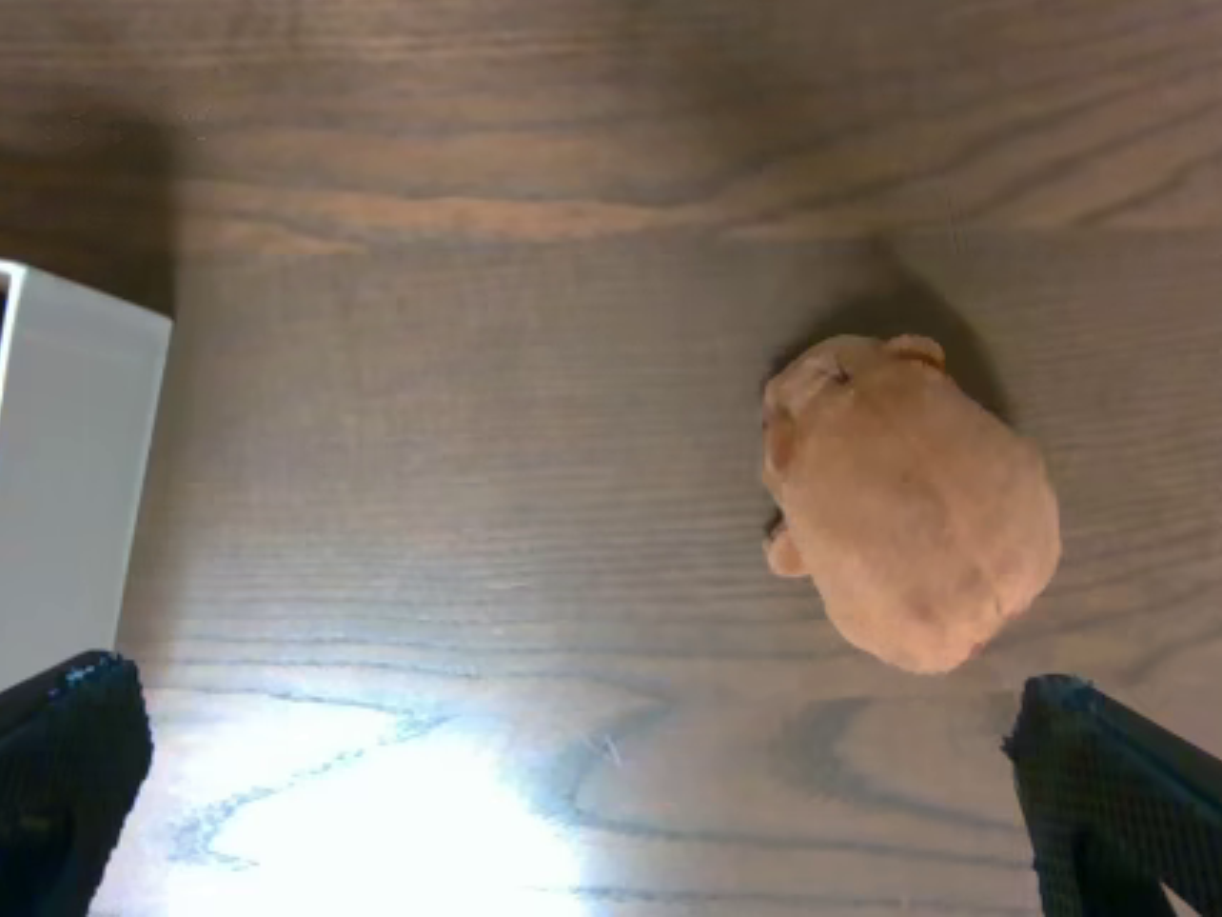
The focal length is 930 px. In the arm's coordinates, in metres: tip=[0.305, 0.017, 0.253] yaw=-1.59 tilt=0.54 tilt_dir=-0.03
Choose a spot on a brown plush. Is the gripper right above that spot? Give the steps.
Brown plush: at (915, 498)
Spot straight below the gripper: (569, 569)
Offset right in the picture ~ 0.106 m
Offset up in the picture ~ 0.026 m
Picture right, in the arm's axes = (cos(yaw), sin(yaw)) = (cos(-1.59), sin(-1.59)) = (-0.019, -1.000)
Picture up, in the arm's axes = (-sin(yaw), cos(yaw)) = (1.000, -0.019)
Move = offset right * picture right + offset up * picture up = 0.106 * (-0.019, -1.000) + 0.026 * (1.000, -0.019) = (0.024, -0.106) m
Goal = tip + move = (0.305, 0.017) + (0.024, -0.106) = (0.329, -0.089) m
Length of the move = sqrt(0.024**2 + (-0.106)**2) = 0.109 m
Lined up (within 0.02 m)? 0.109 >= 0.02, so no
